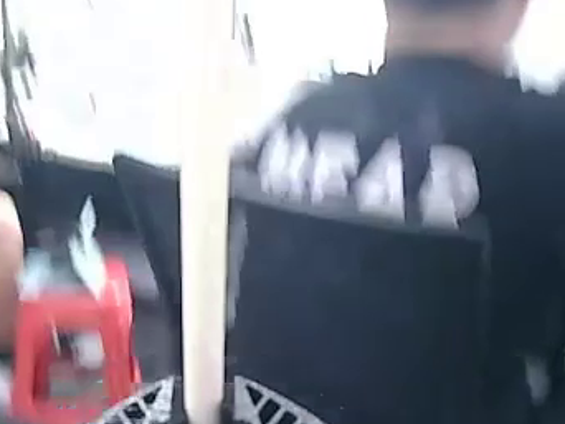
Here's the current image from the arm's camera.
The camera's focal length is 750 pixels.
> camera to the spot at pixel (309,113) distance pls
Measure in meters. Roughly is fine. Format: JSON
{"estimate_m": 0.77}
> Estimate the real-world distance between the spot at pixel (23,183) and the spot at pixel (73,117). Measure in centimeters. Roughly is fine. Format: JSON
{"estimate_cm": 49}
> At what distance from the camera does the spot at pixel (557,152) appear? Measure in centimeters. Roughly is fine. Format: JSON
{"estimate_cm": 68}
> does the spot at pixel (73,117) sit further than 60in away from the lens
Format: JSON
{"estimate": true}
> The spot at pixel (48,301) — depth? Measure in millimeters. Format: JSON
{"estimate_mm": 1717}
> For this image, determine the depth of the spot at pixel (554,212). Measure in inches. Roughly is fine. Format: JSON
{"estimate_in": 27}
